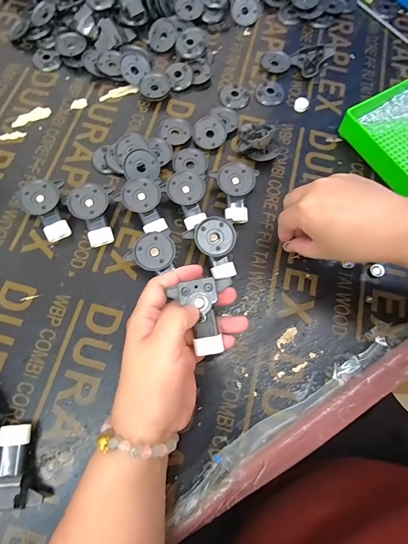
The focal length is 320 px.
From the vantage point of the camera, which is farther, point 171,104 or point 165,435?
point 171,104

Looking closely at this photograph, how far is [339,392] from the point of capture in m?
0.319

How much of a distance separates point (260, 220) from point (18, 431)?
326mm

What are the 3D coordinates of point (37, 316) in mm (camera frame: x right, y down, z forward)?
(-176, 47, 340)

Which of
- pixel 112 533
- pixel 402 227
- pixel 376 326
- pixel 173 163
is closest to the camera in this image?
pixel 112 533

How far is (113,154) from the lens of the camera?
397 mm

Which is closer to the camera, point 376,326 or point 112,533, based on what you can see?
point 112,533

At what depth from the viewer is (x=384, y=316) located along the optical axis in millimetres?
350

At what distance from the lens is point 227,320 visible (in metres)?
0.289

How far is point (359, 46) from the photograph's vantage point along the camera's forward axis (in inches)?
19.20

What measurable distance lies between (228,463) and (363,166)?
37.7cm

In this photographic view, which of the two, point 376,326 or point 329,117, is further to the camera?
point 329,117

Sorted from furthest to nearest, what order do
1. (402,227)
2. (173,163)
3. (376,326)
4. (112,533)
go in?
(173,163) → (376,326) → (402,227) → (112,533)

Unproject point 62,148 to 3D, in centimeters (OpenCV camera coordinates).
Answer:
(-18.0, -15.9, 41.3)

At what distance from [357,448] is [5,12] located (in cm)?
82.2

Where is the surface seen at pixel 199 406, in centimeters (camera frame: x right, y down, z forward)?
(-0.4, 13.3, 31.7)

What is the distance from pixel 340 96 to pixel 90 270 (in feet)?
1.352

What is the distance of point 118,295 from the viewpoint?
349 mm

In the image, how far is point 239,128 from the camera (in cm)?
42.8

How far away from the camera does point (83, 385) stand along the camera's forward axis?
319 mm

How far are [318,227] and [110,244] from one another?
22.5 centimetres

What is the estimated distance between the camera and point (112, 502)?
0.220m

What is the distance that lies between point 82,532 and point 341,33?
2.242 feet
